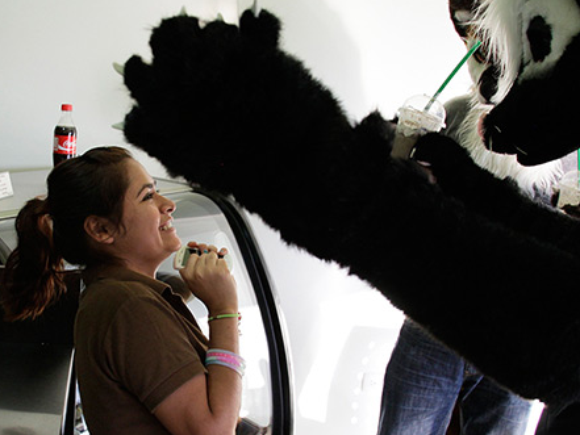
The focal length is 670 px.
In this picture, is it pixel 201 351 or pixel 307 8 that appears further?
pixel 307 8

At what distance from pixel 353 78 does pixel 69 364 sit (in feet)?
5.37

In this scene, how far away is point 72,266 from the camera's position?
1359 mm

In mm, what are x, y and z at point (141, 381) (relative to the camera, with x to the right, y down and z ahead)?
(-218, 241, 970)

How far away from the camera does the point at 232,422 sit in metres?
1.01

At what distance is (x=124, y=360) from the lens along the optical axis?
980mm

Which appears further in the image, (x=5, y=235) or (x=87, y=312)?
(x=5, y=235)

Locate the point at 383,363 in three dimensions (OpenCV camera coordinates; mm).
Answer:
(379, 594, 2715)

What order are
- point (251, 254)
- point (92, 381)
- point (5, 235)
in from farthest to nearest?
point (251, 254) > point (5, 235) > point (92, 381)

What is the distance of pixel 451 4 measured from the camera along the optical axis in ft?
6.64

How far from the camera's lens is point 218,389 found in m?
1.00

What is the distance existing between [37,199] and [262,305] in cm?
81

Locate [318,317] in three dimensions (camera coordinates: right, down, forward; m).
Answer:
(0.11, 0.39, 2.59)

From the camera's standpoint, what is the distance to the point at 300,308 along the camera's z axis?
2569mm

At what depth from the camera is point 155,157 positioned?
58 centimetres

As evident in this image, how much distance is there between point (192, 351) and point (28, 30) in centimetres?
141

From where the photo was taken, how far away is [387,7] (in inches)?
97.8

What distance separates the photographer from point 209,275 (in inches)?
44.4

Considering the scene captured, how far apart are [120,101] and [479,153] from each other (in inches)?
45.1

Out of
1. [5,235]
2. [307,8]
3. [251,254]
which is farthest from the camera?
[307,8]

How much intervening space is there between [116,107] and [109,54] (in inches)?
6.5

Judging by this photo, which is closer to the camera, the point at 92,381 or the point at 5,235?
the point at 92,381

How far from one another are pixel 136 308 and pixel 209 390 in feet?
0.55
